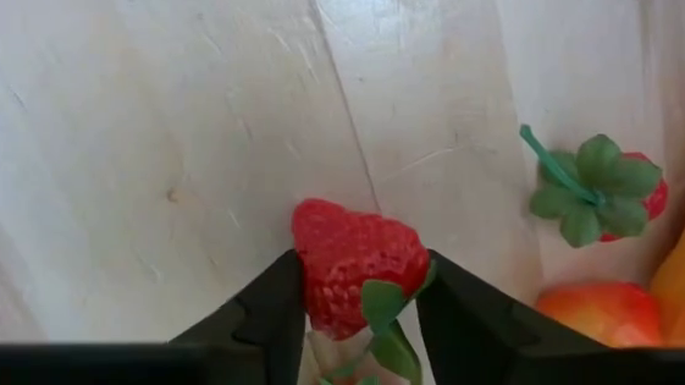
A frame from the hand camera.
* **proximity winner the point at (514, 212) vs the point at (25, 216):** the point at (25, 216)
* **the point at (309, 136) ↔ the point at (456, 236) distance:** 49 mm
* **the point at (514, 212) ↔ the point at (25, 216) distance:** 123 mm
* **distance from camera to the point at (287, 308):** 72 mm
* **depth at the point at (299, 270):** 89 mm
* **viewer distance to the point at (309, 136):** 96 mm
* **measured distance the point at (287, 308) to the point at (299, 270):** 17 mm
